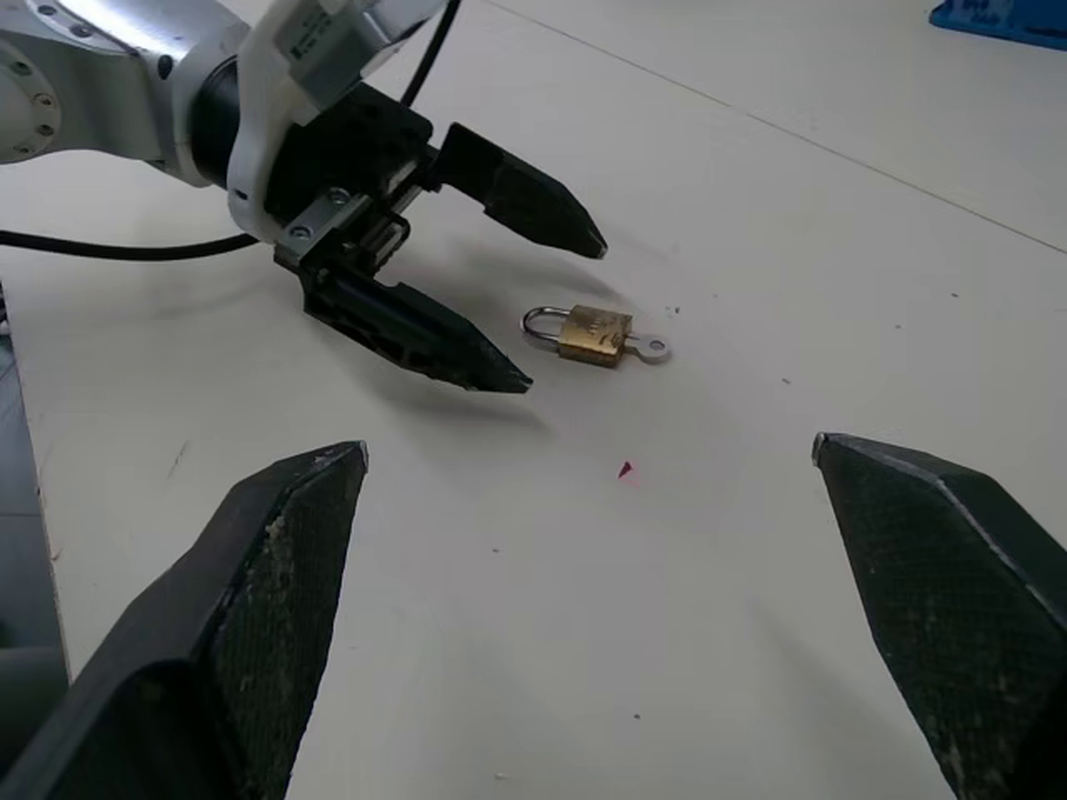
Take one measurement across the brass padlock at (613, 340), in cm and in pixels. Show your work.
Real size ≈ 5.4 cm
Edges: (524, 323), (670, 351)
Size in pixels = √((670 - 524)² + (351 - 323)²) = 149 px
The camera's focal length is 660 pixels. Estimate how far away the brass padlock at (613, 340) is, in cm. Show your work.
Depth = focal length · real size / size in pixels = 660 · 5.4 / 149 = 23.9 cm
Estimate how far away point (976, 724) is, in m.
0.07
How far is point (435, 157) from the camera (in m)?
0.23
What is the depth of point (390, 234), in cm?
21.3
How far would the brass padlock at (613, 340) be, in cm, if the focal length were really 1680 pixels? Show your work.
Depth = focal length · real size / size in pixels = 1680 · 5.4 / 149 = 60.9 cm
